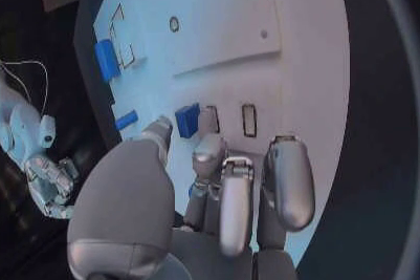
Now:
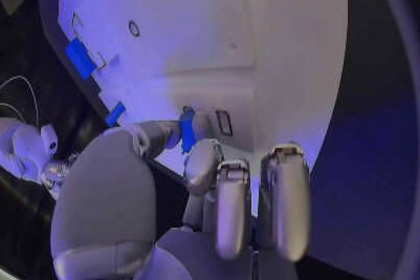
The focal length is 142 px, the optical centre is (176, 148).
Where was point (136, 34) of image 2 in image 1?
[175, 28]
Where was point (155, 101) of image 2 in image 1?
[174, 107]
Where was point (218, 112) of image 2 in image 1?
[242, 107]
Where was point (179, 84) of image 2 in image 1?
[206, 81]
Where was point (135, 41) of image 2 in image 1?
[172, 36]
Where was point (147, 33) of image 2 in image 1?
[186, 27]
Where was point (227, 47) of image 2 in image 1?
[258, 36]
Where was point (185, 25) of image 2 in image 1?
[224, 19]
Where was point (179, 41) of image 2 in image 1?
[216, 33]
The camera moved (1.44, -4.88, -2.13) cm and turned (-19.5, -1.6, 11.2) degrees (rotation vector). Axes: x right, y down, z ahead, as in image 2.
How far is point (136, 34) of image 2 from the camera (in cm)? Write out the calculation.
In image 1: (175, 28)
Lens distortion: too large to triangulate
Depth ≈ 10.5 cm
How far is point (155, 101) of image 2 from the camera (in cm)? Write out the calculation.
In image 1: (174, 107)
Lens distortion: too large to triangulate
Depth ≈ 17.2 cm
